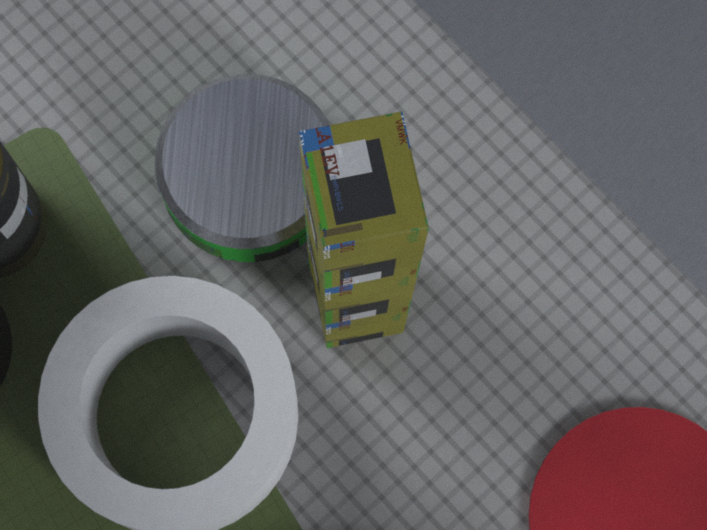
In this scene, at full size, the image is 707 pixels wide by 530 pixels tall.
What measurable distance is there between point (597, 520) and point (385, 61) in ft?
0.800

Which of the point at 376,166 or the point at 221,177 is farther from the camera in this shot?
the point at 221,177

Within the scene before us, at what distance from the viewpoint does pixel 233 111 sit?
68.3 centimetres

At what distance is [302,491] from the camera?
677mm

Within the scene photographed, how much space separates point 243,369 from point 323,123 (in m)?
0.121

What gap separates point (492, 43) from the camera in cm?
168.5

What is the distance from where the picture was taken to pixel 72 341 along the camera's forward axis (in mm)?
643

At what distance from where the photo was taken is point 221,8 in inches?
28.84

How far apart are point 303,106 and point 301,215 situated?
53 millimetres

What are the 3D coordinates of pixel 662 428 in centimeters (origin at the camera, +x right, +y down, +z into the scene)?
(14.3, 7.6, 68.2)

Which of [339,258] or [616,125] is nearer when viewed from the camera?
[339,258]

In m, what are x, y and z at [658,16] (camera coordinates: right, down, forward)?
(0.352, -0.287, 1.695)

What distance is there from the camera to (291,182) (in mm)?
675

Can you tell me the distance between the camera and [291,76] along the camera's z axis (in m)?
0.724

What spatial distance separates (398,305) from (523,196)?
0.383ft

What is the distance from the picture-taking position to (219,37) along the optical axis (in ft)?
2.391

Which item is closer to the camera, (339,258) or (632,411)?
(339,258)
